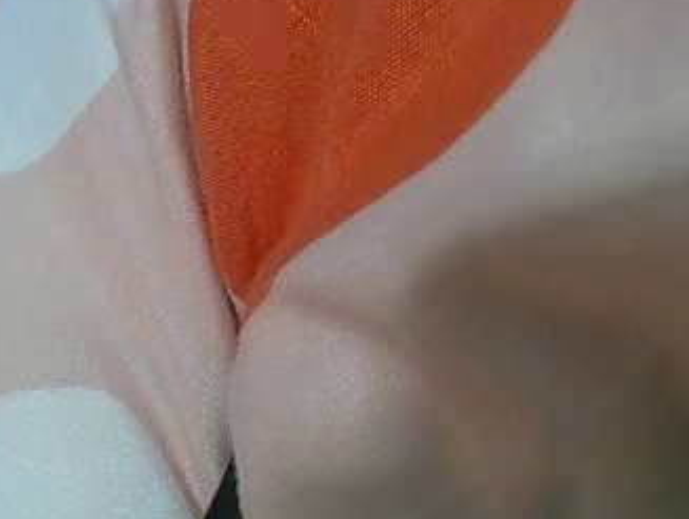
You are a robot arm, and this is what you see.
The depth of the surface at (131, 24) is 11.0 cm.
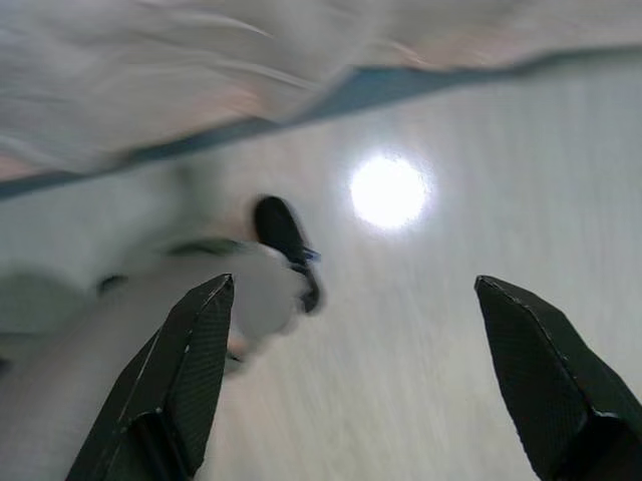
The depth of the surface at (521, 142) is 65.2 cm.
